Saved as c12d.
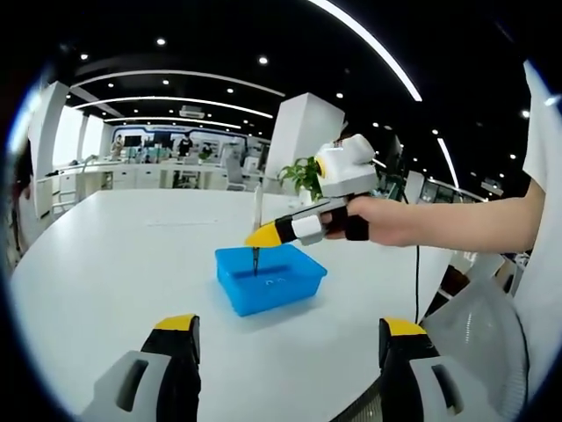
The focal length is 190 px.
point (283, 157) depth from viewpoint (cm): 316
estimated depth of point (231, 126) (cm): 432
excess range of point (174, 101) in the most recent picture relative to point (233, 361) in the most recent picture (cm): 305
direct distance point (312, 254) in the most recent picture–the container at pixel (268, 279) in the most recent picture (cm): 19
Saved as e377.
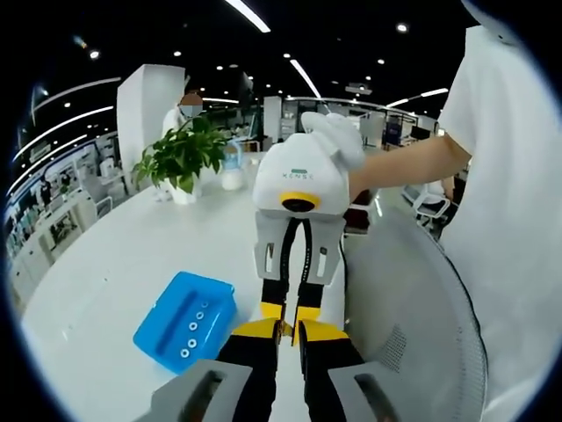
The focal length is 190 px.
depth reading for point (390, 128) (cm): 444
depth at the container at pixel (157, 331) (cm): 21
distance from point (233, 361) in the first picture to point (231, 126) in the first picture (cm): 534
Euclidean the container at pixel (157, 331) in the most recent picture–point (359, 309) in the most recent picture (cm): 36
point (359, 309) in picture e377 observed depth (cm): 29
